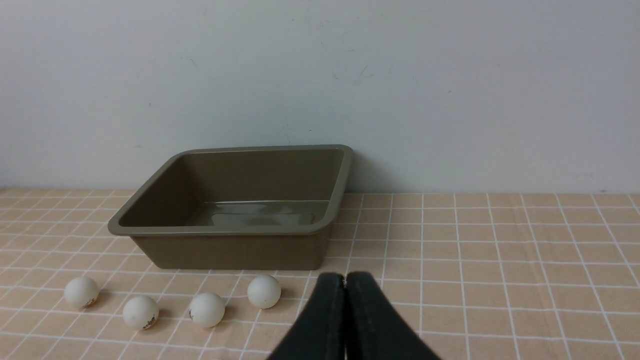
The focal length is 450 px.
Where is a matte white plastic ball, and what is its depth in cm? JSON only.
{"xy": [265, 290], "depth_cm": 53.4}
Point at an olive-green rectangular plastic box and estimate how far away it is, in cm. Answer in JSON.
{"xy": [234, 209], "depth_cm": 75.4}
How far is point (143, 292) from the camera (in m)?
0.609
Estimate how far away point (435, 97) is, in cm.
64.0
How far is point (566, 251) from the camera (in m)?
0.568
